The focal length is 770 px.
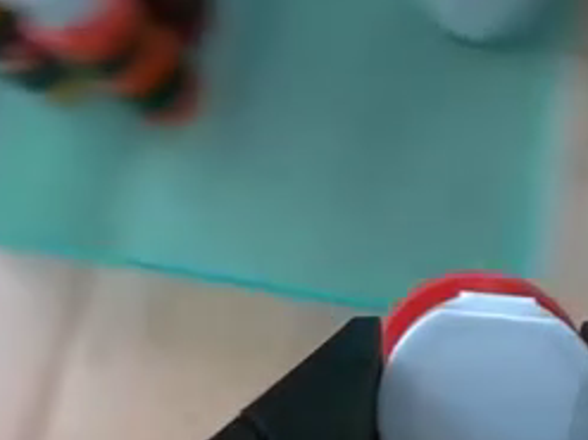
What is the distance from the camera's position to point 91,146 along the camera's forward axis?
349 mm

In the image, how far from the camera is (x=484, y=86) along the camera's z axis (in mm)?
305

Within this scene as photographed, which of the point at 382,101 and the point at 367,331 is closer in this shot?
the point at 367,331

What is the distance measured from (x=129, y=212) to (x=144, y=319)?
0.151 feet

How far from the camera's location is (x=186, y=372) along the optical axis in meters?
0.310

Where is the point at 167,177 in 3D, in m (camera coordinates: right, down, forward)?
(-0.051, -0.018, 0.335)

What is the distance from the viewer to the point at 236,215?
322 mm

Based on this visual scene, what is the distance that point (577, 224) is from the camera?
0.922 ft

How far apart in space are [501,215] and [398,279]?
0.153 ft

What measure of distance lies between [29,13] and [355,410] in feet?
0.727

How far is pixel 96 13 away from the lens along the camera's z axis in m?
0.272

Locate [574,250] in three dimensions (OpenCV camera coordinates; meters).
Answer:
(0.106, 0.012, 0.279)

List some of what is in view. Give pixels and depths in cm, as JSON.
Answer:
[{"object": "white cap", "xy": [491, 405], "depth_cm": 8.9}]

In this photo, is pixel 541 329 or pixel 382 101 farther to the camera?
pixel 382 101

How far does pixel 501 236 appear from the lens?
28.8 cm

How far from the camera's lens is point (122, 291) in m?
0.327

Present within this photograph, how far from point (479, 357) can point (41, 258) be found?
0.282 meters
